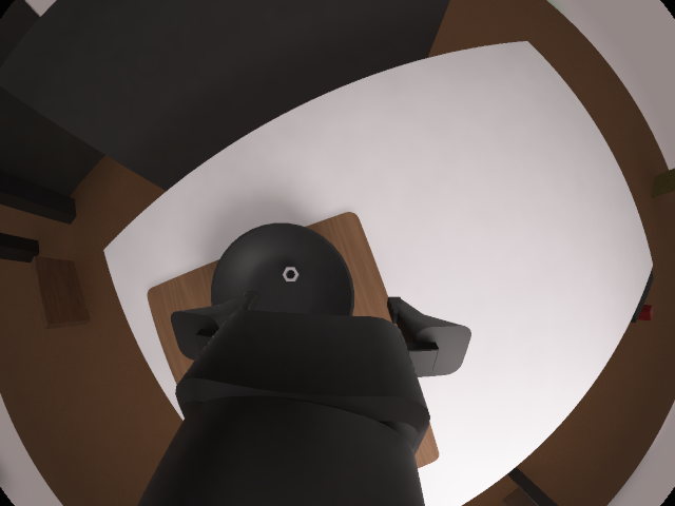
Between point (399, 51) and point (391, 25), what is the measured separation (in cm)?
14.2

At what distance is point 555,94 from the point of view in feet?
1.141

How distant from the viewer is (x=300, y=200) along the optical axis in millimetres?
308

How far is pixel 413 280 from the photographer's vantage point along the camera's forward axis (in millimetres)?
298

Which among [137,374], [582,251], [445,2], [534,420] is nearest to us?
[534,420]

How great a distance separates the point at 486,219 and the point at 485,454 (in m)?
0.371

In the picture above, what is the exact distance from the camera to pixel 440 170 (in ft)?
1.035

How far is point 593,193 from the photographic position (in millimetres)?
321

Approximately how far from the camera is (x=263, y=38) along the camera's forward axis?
41.0cm

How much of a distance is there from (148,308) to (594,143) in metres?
0.930

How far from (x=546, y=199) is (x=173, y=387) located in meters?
0.644

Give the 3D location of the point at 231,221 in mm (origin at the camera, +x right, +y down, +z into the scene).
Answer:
(-135, -40, 304)

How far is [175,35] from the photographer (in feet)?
0.924

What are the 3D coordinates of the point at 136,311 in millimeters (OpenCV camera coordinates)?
(-296, 86, 288)

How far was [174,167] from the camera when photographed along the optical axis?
620 millimetres

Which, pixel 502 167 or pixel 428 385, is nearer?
pixel 428 385

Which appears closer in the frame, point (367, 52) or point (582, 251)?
point (582, 251)

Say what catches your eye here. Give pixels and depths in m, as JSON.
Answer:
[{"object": "nut", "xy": [286, 276], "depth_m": 0.282}, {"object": "bowl", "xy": [268, 266], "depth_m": 0.292}]
